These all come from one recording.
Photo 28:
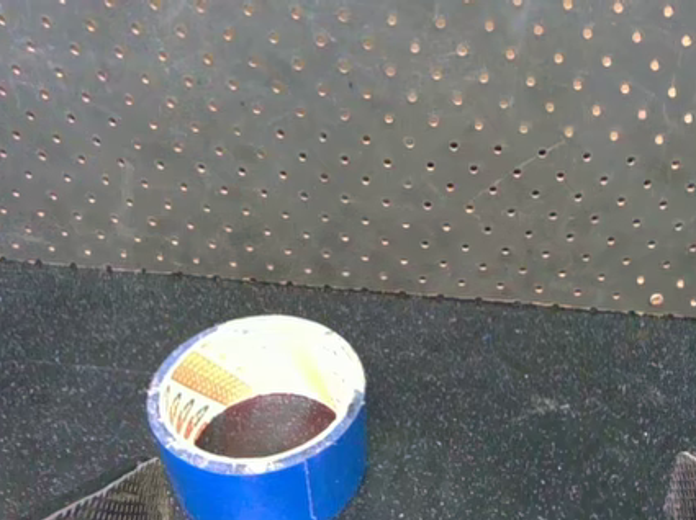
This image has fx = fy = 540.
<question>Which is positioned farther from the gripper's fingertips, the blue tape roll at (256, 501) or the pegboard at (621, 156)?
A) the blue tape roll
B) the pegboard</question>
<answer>B) the pegboard</answer>
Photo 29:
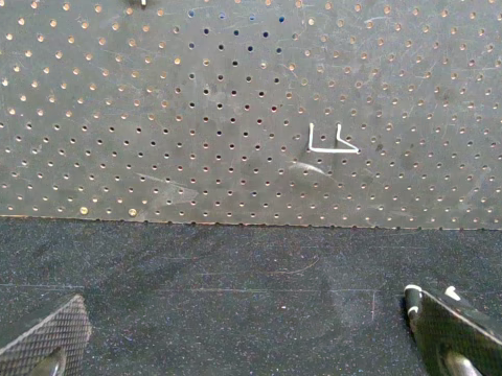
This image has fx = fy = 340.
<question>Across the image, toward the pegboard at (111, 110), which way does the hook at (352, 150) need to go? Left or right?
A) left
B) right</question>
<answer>A) left</answer>
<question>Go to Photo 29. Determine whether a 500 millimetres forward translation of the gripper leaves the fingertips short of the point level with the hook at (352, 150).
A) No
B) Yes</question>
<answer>A) No</answer>
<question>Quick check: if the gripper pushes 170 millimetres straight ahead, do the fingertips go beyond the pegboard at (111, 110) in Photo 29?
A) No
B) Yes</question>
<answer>A) No</answer>
